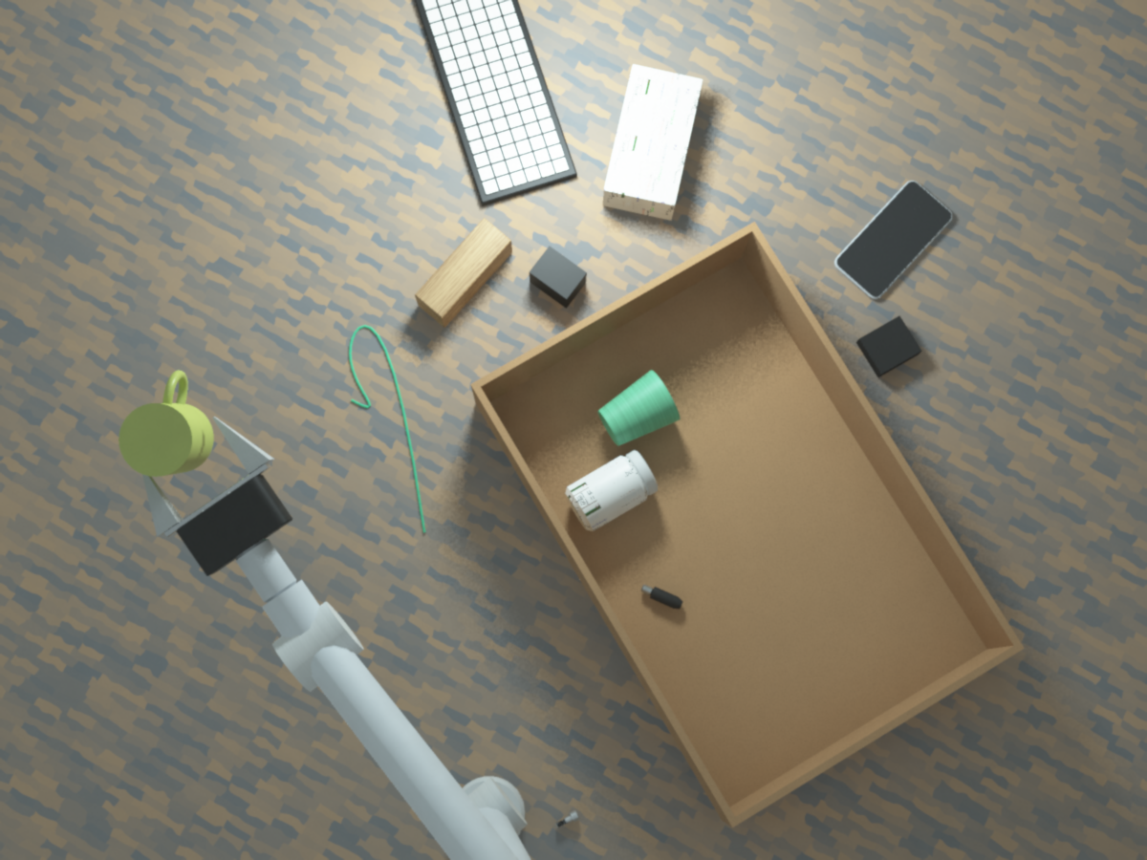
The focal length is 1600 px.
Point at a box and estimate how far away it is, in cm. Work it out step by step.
Pixel: (888, 346)
Edges: (867, 358), (911, 333)
Span in pixels = √((911 − 867)² + (358 − 333)²) = 51 px
Actual span ≈ 6.5 cm
Depth = focal length × actual span / span in pixels = 1600 × 6.5 / 51 = 203.9 cm
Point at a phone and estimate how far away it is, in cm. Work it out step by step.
Pixel: (893, 240)
Edges: (852, 283), (933, 196)
Span in pixels = √((933 − 852)² + (283 − 196)²) = 119 px
Actual span ≈ 15.8 cm
Depth = focal length × actual span / span in pixels = 1600 × 15.8 / 119 = 212.4 cm
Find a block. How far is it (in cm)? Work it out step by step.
Pixel: (557, 277)
Edges: (537, 262), (578, 291)
Span in pixels = √((578 − 537)² + (291 − 262)²) = 50 px
Actual span ≈ 6.4 cm
Depth = focal length × actual span / span in pixels = 1600 × 6.4 / 50 = 204.8 cm
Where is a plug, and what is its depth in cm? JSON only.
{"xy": [662, 596], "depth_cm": 197.0}
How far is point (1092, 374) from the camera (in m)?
2.04
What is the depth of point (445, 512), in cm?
200.4
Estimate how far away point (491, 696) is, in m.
1.97
